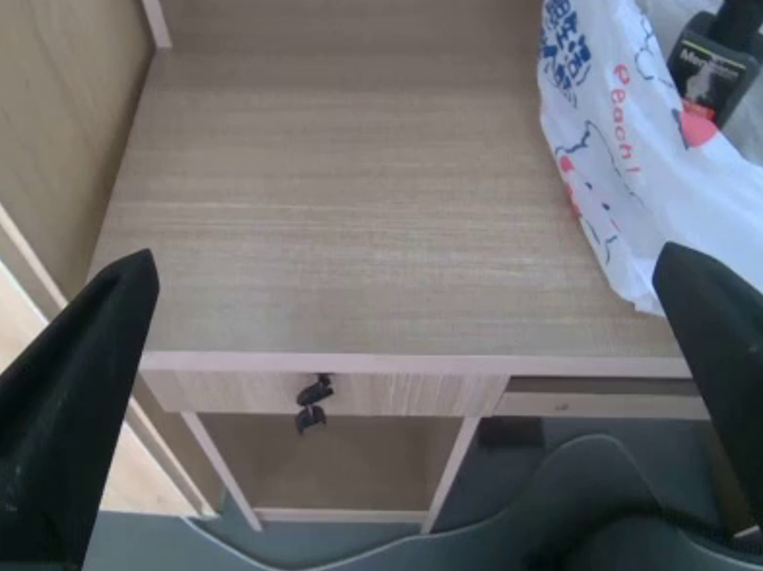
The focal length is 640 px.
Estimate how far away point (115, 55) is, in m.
0.538
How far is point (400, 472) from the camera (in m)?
0.978
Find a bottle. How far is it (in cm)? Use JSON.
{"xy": [721, 53], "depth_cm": 45.6}
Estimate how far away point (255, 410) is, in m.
0.541
